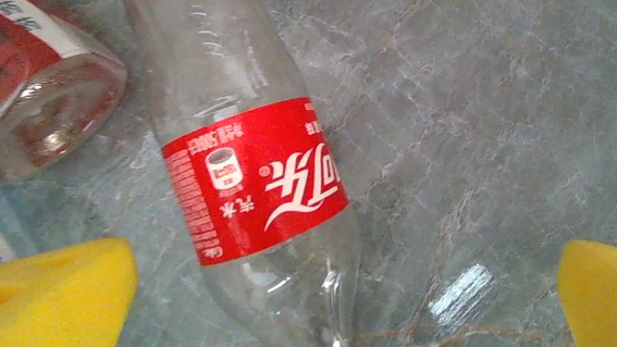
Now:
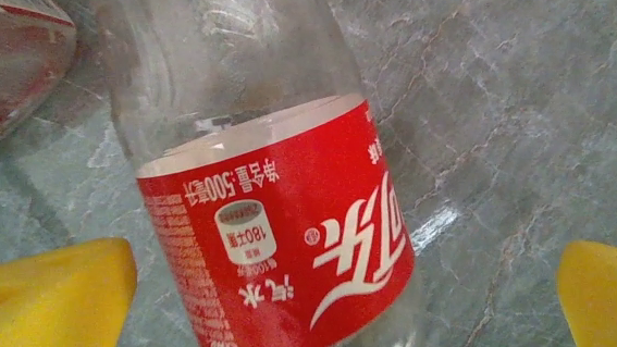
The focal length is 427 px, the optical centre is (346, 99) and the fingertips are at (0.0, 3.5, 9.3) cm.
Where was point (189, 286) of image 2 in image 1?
[192, 213]
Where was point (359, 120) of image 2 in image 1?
[299, 106]
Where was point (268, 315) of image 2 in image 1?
[238, 222]
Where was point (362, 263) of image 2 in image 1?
[299, 192]
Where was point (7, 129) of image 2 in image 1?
[80, 141]
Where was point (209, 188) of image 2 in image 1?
[202, 142]
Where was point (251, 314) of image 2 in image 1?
[228, 222]
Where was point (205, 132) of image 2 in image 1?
[200, 111]
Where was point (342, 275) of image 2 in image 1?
[285, 197]
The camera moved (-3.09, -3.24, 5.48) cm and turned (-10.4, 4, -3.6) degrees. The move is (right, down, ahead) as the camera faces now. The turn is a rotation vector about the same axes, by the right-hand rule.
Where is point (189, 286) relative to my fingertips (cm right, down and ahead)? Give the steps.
Match in image 1: (192, 213)
Lens distortion: small
Corrected for the turn = (192, 213) rotated by (10.4, -4, 3.6) degrees = (158, 124)
Parallax in y = 124 − 286 = -162 px
Pixels from centre = 124 − 99 = 25 px
Depth = (focal length × move down − pixels from centre × move ahead) ÷ parallax = (427 × (-3.24) − 25 × 5.48) ÷ (-162) = (-1383.48 − 137) ÷ (-162) = -1520.48 ÷ (-162) = 9.4 cm
Right of the camera = (x − centre x) × depth ÷ focal length = (189 − 346) × 9.4 ÷ 427 = -3.5 cm
Down from the camera = (y − centre y) × depth ÷ focal length = (286 − 99) × 9.4 ÷ 427 = 4.1 cm
Offset = (right, down, depth) − fingertips = (-3.5, 4.1, 9.4) − (0.0, 3.5, 9.3) = (-3.5, 0.6, 0.1) cm
Between the fingers? maybe
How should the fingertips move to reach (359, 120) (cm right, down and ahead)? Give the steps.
Match in image 1: (299, 106)
Lens distortion: small
Corrected for the turn = (299, 106) rotated by (10.4, -4, 3.6) degrees = (270, 24)
Parallax in y = 24 − 120 = -96 px
Pixels from centre = 24 − 99 = -75 px
Depth = (focal length × move down − pixels from centre × move ahead) ÷ parallax = (427 × (-3.24) − (-75) × 5.48) ÷ (-96) = (-1383.48 − (-411)) ÷ (-96) = -972.48 ÷ (-96) = 10.1 cm
Right of the camera = (x − centre x) × depth ÷ focal length = (359 − 346) × 10.1 ÷ 427 = 0.3 cm
Down from the camera = (y − centre y) × depth ÷ focal length = (120 − 99) × 10.1 ÷ 427 = 0.5 cm
Offset = (right, down, depth) − fingertips = (0.3, 0.5, 10.1) − (0.0, 3.5, 9.3) = (0.3, -3.0, 0.8) cm
Between the fingers? no
